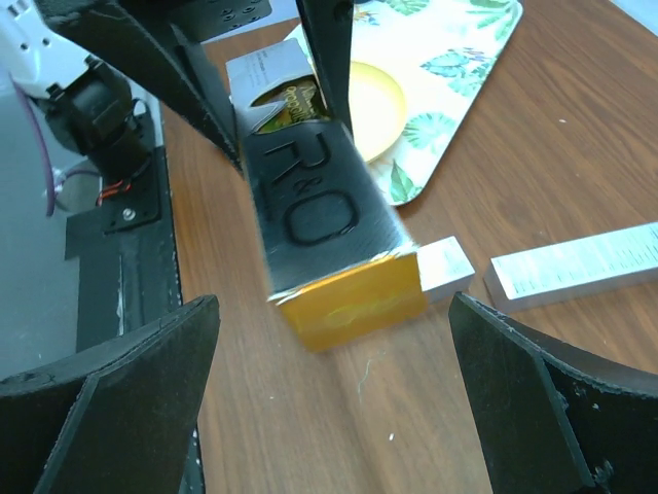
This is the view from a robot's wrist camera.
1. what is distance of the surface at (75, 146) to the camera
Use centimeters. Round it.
Its depth is about 44 cm.
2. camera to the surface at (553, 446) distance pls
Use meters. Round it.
Close to 0.08 m.
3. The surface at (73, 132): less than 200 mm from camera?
nope
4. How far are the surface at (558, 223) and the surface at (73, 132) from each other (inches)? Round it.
About 20 in.
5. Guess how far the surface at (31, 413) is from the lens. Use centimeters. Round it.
The camera is 6 cm from the surface at (31, 413).
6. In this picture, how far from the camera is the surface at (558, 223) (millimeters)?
Approximately 425 mm.
